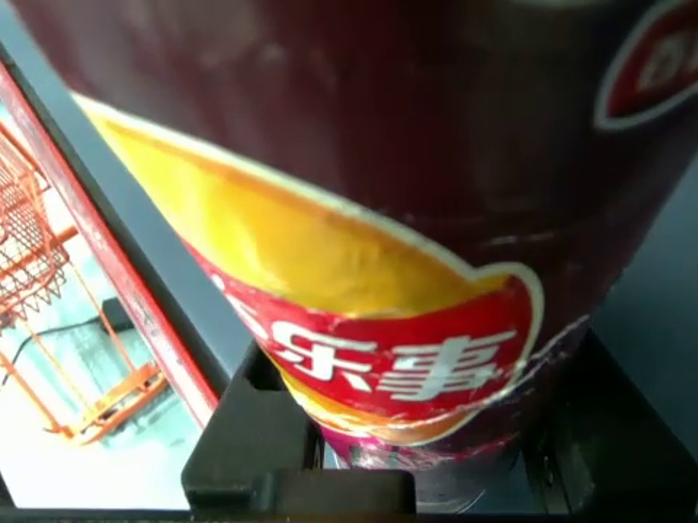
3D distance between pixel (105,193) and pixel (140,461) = 113.9 cm
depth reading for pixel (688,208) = 25.4 cm
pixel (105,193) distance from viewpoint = 32.6 cm
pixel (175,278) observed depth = 27.6 cm
